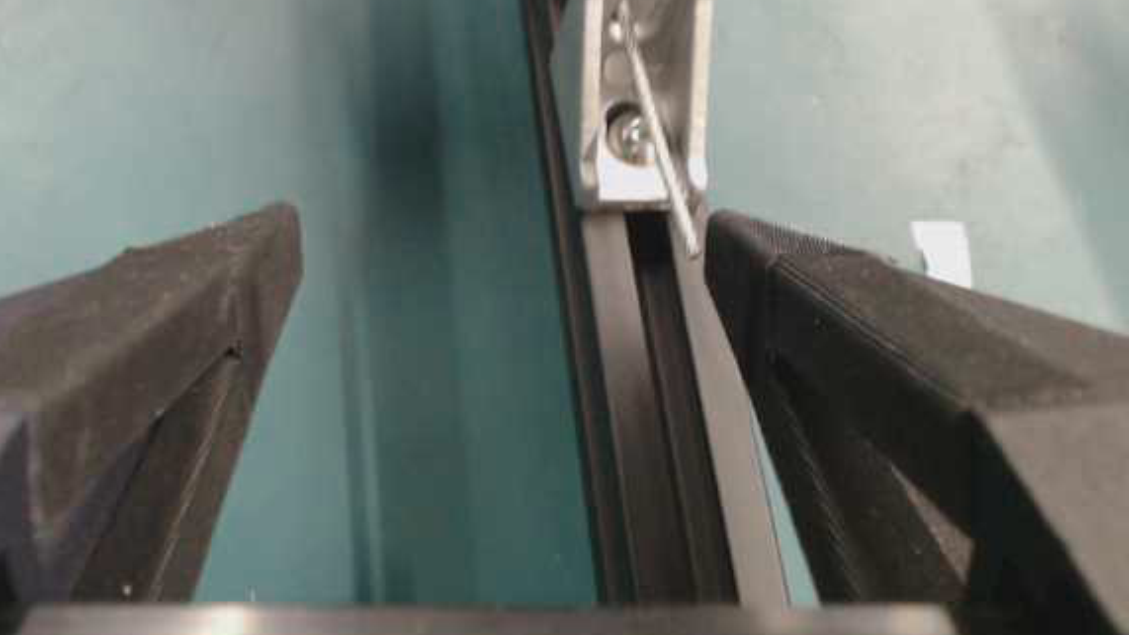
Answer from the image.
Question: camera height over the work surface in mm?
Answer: 186 mm

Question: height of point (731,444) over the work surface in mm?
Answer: 37 mm

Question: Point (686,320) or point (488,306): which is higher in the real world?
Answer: point (686,320)

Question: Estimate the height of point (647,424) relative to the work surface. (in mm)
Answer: 35 mm

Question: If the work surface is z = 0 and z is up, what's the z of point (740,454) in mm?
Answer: 37 mm

